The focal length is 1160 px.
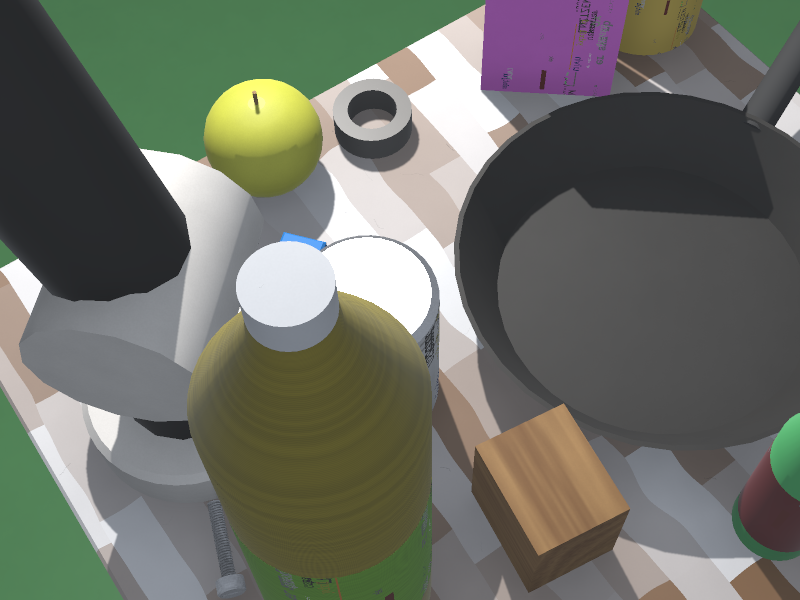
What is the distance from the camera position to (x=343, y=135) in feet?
2.454

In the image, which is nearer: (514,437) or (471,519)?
(514,437)

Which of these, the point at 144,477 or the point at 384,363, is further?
the point at 144,477

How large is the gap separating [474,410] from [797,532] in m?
0.186

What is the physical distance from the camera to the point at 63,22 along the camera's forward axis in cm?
200.0

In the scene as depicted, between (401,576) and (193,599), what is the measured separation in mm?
163

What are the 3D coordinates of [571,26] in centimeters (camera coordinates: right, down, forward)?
(10.7, -17.0, 72.2)

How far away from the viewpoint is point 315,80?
1923 mm

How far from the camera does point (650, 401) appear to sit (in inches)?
26.04

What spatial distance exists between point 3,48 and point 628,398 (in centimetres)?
40.4

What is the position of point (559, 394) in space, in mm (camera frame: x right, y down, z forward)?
(91, 54, 665)

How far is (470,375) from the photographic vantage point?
67.7cm

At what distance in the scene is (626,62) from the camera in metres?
0.792

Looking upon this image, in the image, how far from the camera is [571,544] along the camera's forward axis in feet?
1.870

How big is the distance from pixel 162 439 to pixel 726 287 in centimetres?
34.2

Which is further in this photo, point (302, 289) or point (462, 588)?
point (462, 588)

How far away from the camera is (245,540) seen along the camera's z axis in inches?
17.99

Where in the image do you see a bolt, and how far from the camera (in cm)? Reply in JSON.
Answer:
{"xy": [224, 555], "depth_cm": 61.5}
